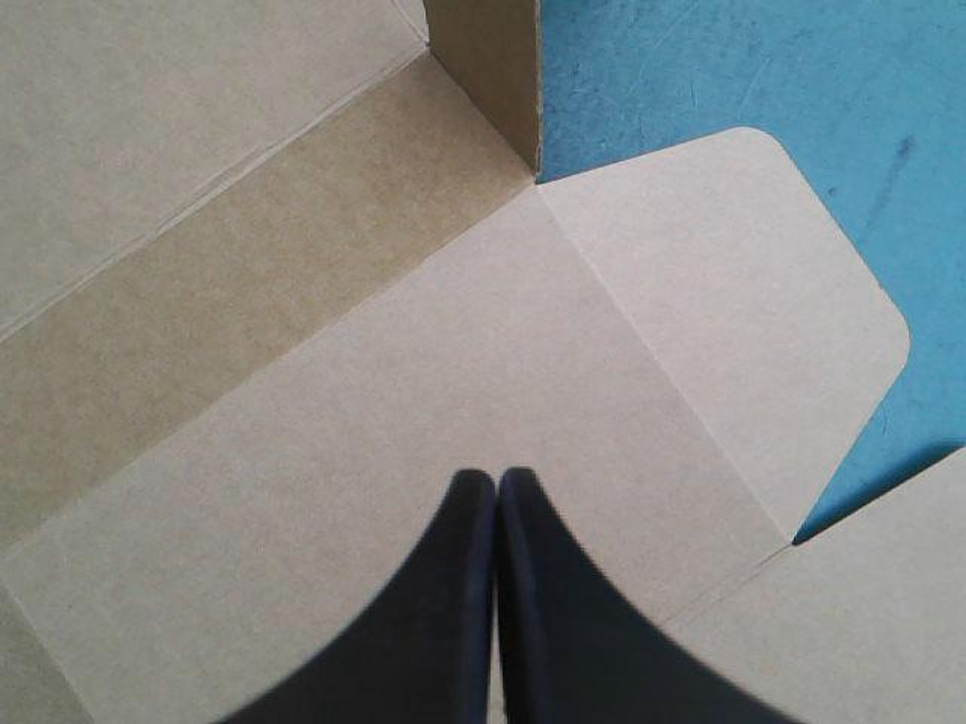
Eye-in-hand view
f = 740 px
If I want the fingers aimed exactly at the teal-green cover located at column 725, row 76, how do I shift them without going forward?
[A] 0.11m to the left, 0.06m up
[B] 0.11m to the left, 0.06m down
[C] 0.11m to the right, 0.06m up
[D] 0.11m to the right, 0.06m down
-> C
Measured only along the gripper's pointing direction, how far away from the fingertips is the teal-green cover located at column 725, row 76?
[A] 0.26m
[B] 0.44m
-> A
